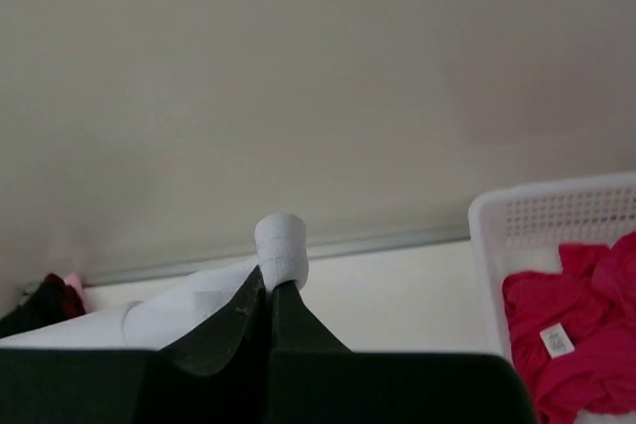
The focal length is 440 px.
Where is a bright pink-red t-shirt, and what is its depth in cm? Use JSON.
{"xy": [575, 334], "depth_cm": 49.4}
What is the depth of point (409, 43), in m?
0.450
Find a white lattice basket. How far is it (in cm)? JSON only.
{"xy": [547, 206], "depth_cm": 57.7}
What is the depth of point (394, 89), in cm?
49.6
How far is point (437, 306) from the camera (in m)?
0.621
